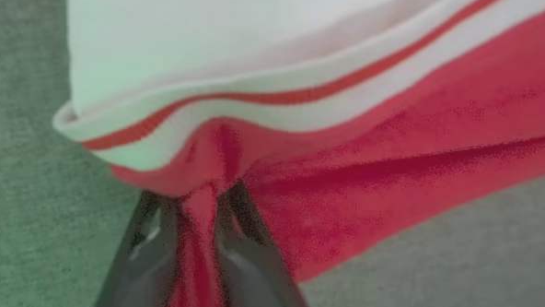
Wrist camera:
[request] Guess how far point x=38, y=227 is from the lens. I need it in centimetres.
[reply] Maybe 9.0 cm.
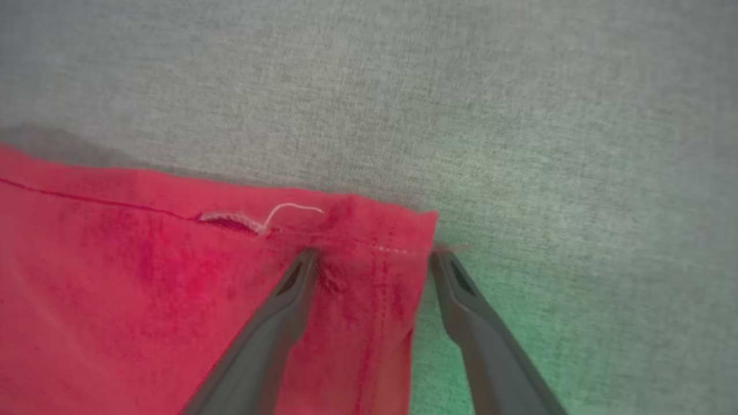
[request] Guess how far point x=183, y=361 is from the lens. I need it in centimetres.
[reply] Maybe 10.1 cm.
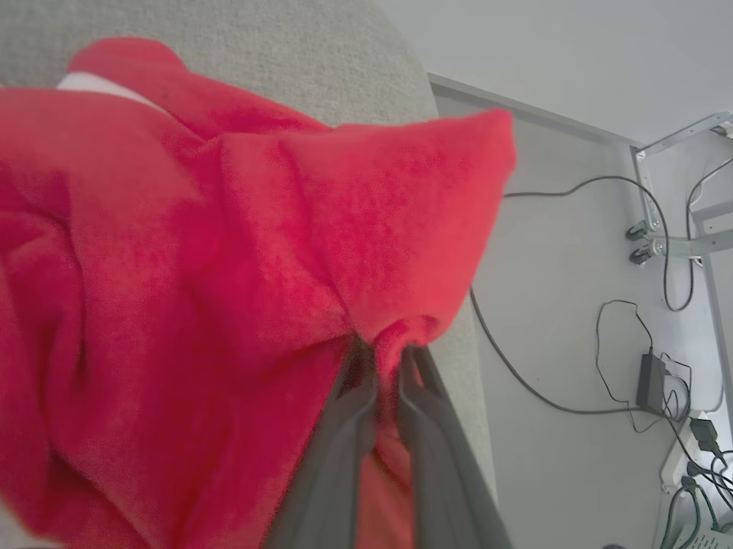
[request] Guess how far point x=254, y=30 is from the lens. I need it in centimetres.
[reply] Maybe 22.3 cm.
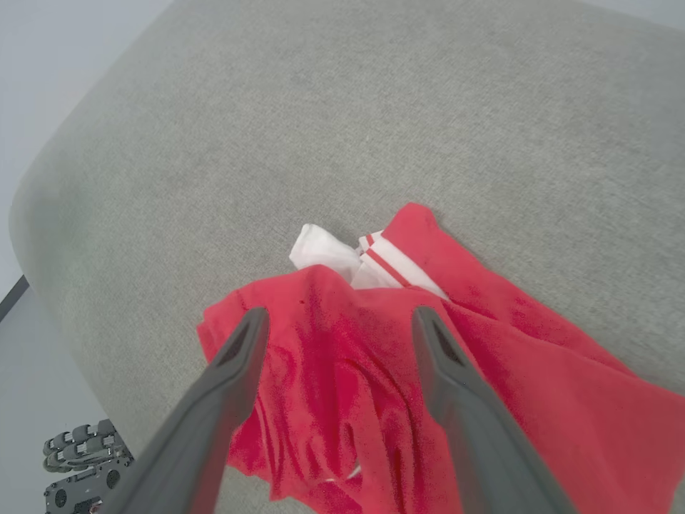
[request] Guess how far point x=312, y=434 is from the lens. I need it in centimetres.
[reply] Maybe 13.4 cm.
